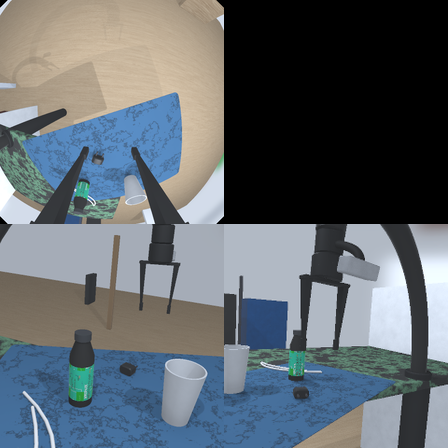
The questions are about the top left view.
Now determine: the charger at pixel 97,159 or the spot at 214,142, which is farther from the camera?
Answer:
the spot at 214,142
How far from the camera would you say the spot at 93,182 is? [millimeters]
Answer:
~299 mm
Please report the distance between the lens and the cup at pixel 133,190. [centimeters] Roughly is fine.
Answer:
~22 cm
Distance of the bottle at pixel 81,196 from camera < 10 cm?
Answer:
no
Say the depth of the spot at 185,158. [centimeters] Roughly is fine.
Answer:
~122 cm
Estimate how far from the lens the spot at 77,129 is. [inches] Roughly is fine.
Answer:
~10 in
